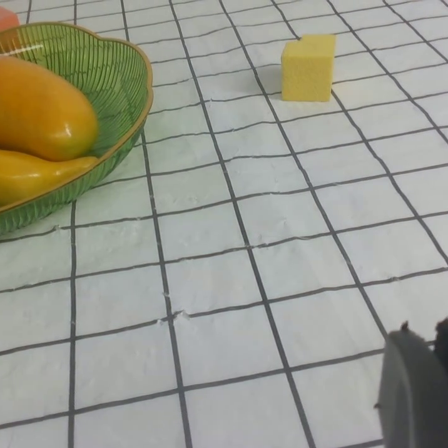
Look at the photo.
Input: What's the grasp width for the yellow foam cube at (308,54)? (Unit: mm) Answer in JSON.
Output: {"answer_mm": 35}
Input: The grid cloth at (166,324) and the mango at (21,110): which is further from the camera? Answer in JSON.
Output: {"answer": "mango"}
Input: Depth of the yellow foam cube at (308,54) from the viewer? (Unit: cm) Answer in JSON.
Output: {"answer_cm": 39.9}
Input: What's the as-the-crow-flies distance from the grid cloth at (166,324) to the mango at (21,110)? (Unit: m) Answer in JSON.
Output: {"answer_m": 0.171}
